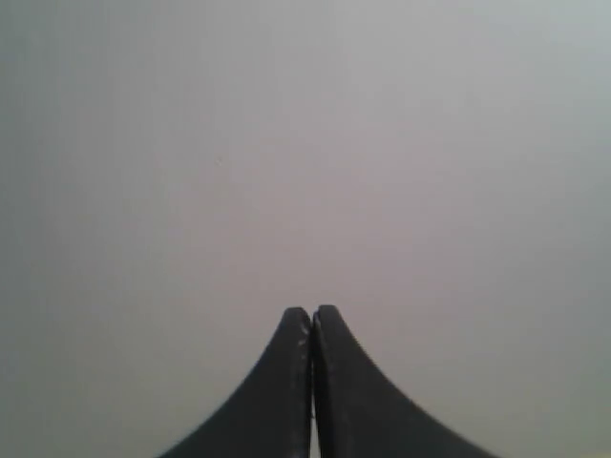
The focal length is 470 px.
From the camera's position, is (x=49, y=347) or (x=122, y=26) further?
(x=49, y=347)

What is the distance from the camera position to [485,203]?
575 mm

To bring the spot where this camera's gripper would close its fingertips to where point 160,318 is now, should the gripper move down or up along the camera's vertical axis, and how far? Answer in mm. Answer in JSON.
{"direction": "down", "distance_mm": 103}

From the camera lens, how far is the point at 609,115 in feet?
1.822

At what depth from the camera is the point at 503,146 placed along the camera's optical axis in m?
0.564

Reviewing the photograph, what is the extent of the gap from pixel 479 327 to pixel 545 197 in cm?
18.0

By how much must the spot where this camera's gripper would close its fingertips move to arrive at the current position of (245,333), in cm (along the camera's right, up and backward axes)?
(-7.6, -12.4, -48.6)

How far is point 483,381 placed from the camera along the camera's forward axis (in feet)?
2.010

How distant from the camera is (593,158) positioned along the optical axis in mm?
564

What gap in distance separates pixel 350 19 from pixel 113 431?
1.984 ft

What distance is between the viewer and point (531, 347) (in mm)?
604

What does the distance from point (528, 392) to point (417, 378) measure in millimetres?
144

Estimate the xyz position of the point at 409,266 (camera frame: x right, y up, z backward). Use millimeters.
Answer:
(131, -69, -588)

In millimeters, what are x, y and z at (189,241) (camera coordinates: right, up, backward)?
(-143, -38, -589)

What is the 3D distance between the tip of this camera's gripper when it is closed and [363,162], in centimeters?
46.5

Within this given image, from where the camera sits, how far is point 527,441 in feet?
2.061

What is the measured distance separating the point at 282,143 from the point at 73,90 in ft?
0.837

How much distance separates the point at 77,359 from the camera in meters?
0.614

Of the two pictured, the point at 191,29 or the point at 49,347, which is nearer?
the point at 191,29

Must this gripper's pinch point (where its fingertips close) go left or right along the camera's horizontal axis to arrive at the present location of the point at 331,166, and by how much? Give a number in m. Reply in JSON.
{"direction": "right", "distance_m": 0.032}

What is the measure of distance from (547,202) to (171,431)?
562 mm

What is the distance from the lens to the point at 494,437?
628mm

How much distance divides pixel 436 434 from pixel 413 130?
20.69 inches

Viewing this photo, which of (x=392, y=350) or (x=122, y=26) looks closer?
(x=122, y=26)

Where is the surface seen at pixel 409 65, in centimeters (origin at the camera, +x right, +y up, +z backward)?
(12.3, 17.1, -55.4)
